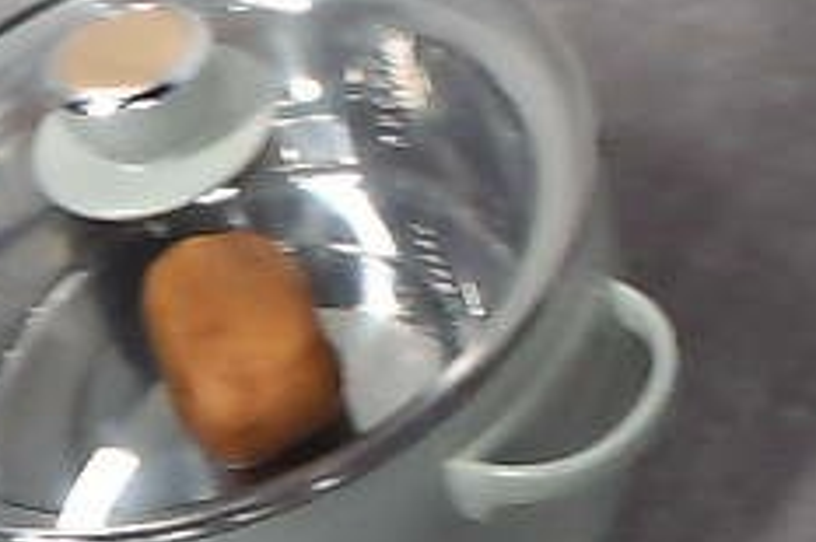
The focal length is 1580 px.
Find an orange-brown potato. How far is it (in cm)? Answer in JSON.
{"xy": [229, 316], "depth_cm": 47.5}
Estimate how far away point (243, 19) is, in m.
0.536
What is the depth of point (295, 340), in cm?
47.0
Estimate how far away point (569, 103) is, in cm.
45.0
